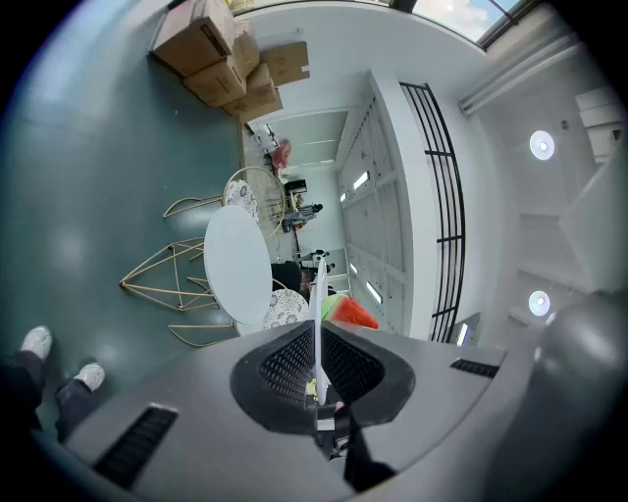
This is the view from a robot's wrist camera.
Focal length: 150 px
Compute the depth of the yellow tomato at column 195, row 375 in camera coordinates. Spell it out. Yellow tomato not visible.
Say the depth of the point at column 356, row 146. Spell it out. Three hundred eighty-seven centimetres.
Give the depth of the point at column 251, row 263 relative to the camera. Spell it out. Sixty-five centimetres.
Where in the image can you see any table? column 235, row 260
